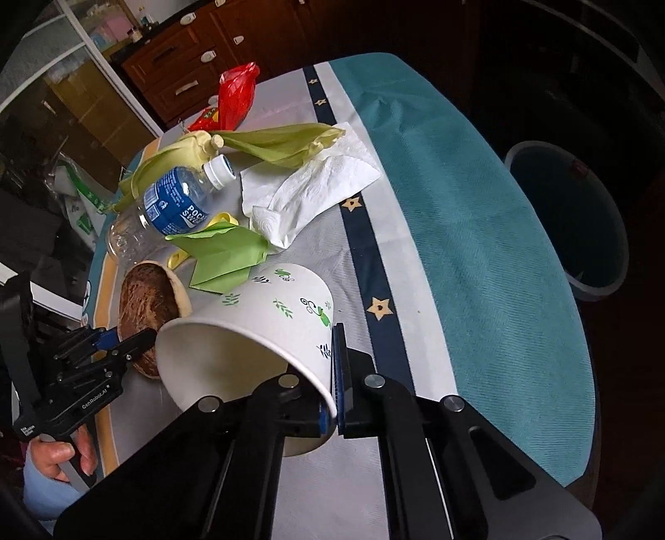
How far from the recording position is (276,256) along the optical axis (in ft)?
0.657

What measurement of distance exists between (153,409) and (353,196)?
0.888 ft

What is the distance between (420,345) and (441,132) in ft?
0.669

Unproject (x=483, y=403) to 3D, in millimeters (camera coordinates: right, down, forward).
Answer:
(96, 86, 121)

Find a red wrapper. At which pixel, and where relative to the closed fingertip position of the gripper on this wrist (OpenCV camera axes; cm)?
(237, 94), offset (-10.8, -23.8, 10.4)

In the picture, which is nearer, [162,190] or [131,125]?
[162,190]

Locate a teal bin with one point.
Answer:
(574,216)

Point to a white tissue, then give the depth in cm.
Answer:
(316, 187), 19.7 cm

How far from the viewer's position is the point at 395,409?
0.064 metres

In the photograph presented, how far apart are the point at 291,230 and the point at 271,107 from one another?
23.9 centimetres

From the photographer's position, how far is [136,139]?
806 millimetres

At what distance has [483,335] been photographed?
0.139m

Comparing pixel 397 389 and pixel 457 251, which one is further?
pixel 457 251

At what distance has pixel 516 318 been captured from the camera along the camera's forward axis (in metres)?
0.136

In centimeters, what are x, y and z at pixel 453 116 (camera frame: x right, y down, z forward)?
(13.6, -16.5, 22.0)

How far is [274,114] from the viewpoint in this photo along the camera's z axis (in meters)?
0.298

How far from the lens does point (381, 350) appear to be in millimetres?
153

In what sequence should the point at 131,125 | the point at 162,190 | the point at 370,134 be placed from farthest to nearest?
the point at 131,125 > the point at 370,134 > the point at 162,190

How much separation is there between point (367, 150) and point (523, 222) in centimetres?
15.5

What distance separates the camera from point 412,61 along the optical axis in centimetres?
88.4
